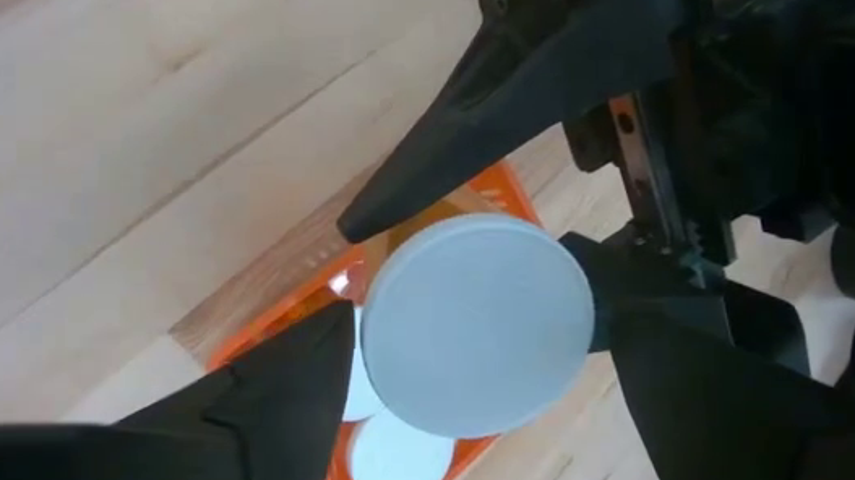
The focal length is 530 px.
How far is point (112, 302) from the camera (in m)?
0.230
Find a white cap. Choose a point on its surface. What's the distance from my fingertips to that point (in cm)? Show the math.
Where the fingertips would meet: at (484, 318), depth ≈ 10.9 cm
White cap: at (481, 300), depth ≈ 9.9 cm
Ahead = object depth - fingertip depth = 9.9 - 10.9 = -1.0 cm
Right of the fingertips ≈ -0.2 cm
Down from the fingertips ≈ -0.5 cm
Straight-line distance = sqrt(ahead^2 + right^2 + down^2) = sqrt((-1.0)^2 + (-0.2)^2 + (-0.5)^2) = 1.1 cm
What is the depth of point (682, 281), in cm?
13.8
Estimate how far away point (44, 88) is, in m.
0.216
